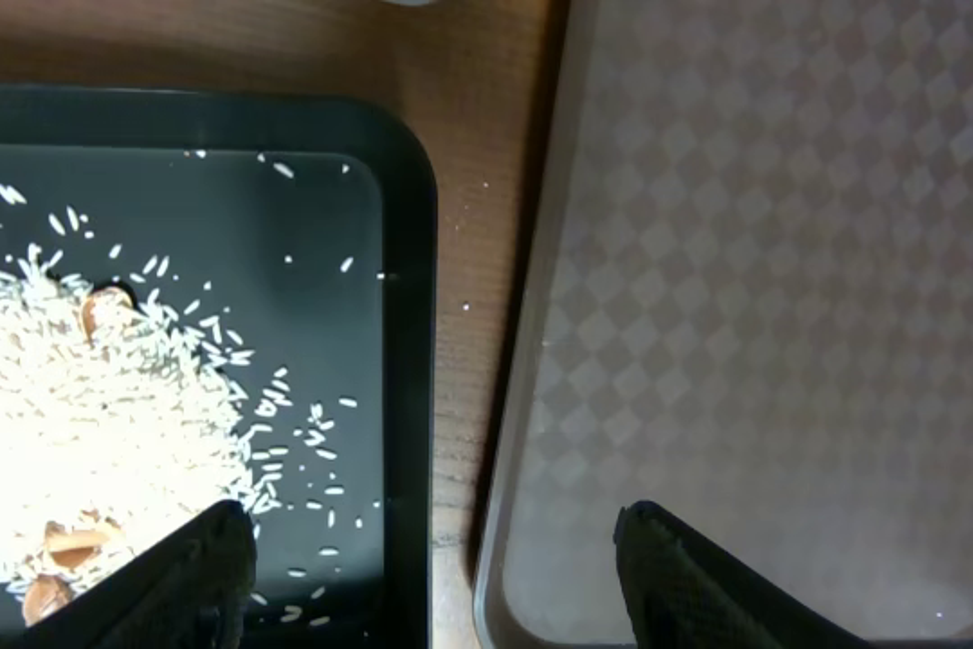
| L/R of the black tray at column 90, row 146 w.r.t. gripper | left |
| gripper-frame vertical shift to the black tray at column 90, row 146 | 4.4 centimetres up |
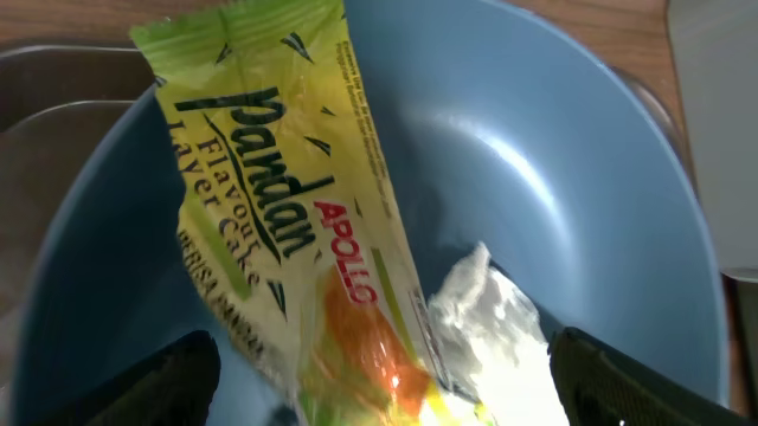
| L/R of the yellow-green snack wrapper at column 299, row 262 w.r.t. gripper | left |
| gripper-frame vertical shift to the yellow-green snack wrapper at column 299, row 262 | 2.5 centimetres up |
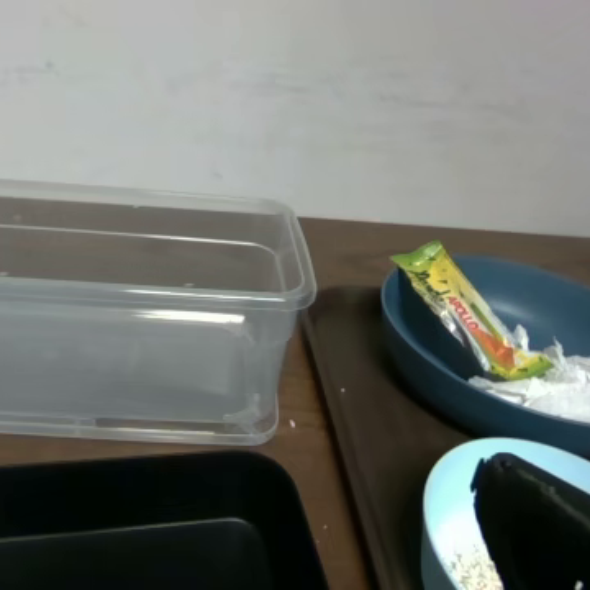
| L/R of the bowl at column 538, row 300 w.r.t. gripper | right |
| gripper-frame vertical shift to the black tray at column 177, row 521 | 14.7 centimetres down |
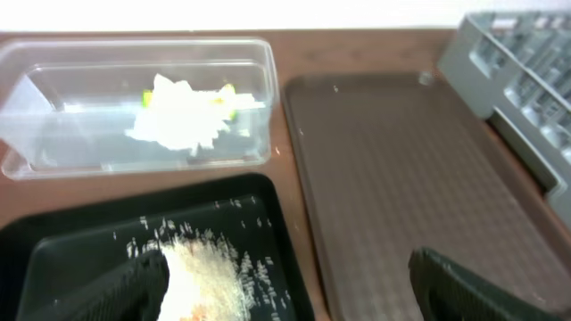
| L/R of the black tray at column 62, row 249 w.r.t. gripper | left |
